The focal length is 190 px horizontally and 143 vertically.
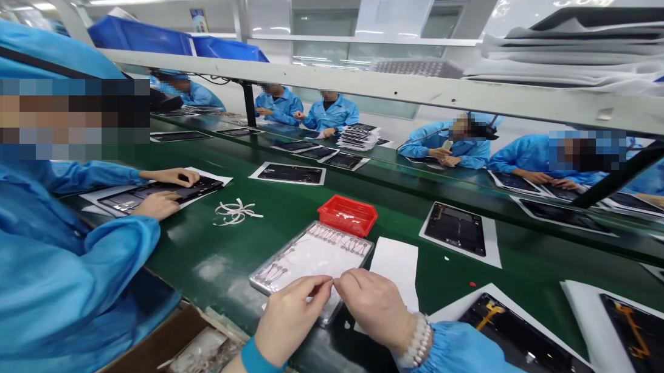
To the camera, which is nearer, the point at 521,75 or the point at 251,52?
the point at 521,75

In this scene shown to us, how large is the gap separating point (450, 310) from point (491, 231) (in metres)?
0.399

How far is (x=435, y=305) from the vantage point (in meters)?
0.337

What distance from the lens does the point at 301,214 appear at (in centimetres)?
56.8

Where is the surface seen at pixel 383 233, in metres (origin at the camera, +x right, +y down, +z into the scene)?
(0.138, 0.164, 0.497)

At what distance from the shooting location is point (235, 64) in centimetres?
47.1

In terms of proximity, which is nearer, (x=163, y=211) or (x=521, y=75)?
(x=521, y=75)

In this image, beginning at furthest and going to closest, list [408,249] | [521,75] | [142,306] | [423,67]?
[142,306] > [408,249] > [423,67] > [521,75]

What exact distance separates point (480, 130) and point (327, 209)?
104.3 cm

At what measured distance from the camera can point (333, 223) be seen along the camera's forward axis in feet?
1.599

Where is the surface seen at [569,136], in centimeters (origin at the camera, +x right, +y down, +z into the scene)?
(154.0, -43.4, 112.1)

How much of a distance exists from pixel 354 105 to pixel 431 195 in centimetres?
120.2

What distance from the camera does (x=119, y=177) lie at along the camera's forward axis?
58.1 centimetres

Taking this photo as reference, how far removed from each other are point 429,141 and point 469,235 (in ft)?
2.963

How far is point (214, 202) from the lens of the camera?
57.4 centimetres

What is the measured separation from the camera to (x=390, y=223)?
0.558m

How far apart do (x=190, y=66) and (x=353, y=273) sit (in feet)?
2.671

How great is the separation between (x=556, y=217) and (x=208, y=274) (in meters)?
1.192

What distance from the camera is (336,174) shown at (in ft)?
2.771

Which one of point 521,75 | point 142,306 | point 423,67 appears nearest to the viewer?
point 521,75

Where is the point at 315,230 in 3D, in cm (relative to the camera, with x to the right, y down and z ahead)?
(-3.9, 14.6, 48.1)

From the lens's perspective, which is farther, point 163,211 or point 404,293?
point 163,211

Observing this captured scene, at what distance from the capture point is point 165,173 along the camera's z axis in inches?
24.09
